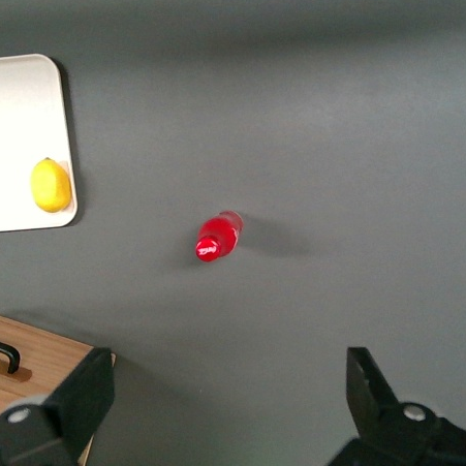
<question>Which has more distance from the camera: the small bright yellow fruit or the red bottle?
A: the red bottle
B: the small bright yellow fruit</question>
<answer>B</answer>
<question>What's the overall length of the small bright yellow fruit?
A: 79 millimeters
B: 42 millimeters</question>
<answer>A</answer>
